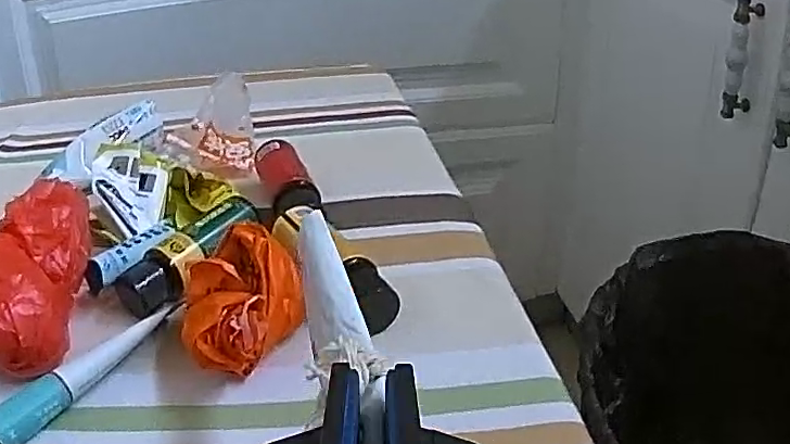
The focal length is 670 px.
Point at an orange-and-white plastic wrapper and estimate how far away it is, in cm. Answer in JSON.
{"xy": [241, 296], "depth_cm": 22.1}
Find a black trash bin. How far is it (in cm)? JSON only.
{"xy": [784, 414], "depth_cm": 40.5}
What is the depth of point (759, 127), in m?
0.55
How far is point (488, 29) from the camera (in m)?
0.86
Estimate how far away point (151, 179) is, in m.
0.31
